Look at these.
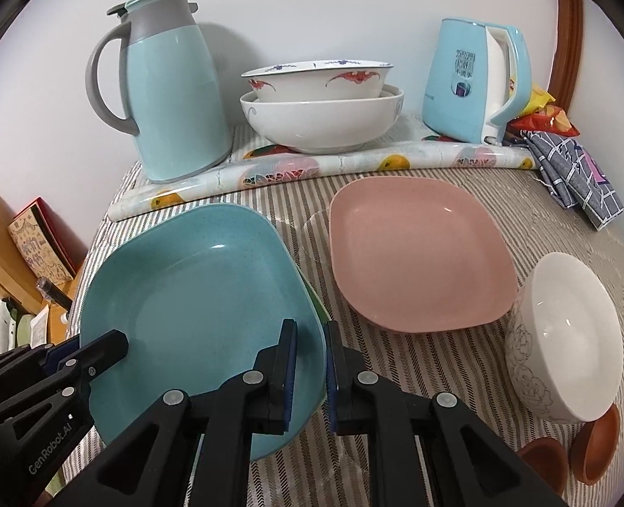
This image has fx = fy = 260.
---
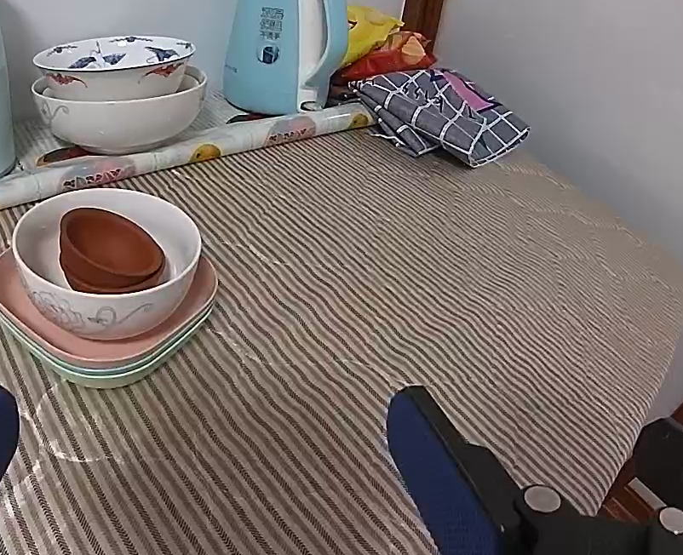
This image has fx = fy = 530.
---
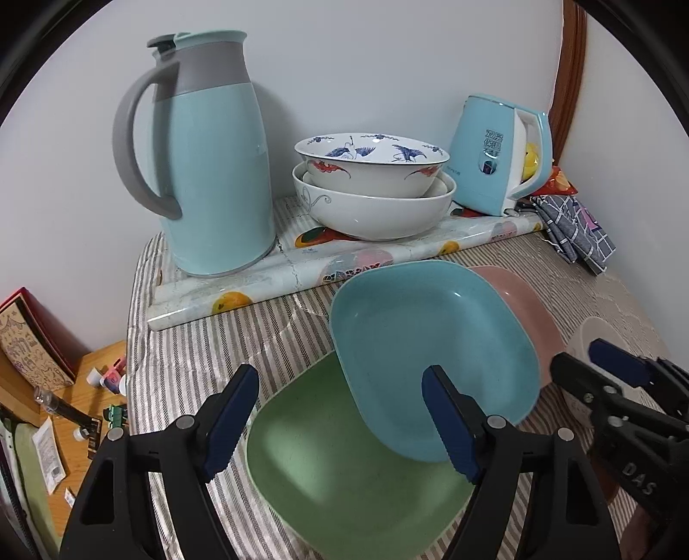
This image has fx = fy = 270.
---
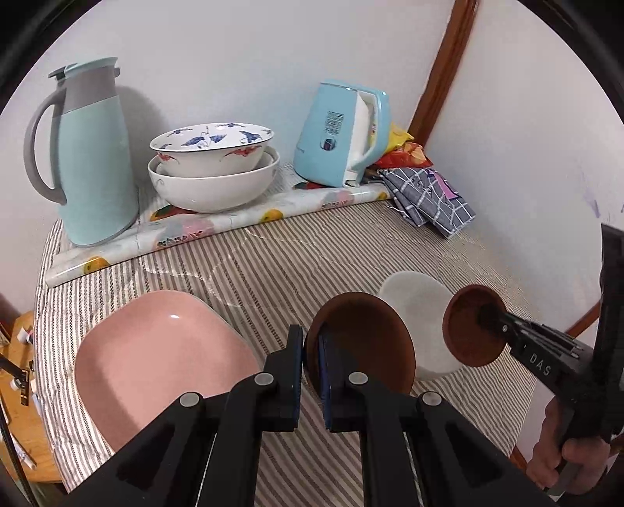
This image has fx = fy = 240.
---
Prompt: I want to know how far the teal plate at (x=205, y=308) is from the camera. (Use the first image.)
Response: about 5.8 inches

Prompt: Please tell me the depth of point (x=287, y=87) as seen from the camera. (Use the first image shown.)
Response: about 8.2 inches

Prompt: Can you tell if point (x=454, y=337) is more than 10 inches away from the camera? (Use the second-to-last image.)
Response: no

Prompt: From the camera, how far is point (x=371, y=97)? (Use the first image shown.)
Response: about 9.2 inches

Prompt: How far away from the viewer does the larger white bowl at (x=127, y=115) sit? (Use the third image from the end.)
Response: about 17.7 inches

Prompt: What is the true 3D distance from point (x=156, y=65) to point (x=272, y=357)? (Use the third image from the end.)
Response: about 11.9 inches

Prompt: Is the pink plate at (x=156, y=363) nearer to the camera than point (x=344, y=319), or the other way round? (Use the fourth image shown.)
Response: point (x=344, y=319)

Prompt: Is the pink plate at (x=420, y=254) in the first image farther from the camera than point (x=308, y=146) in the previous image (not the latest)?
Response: no

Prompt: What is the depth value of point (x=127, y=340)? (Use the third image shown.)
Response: about 7.9 inches

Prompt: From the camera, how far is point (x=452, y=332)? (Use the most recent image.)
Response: about 6.8 inches

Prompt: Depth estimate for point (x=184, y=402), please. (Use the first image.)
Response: about 2.3 inches

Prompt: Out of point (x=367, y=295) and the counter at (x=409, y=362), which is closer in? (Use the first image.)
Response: the counter at (x=409, y=362)

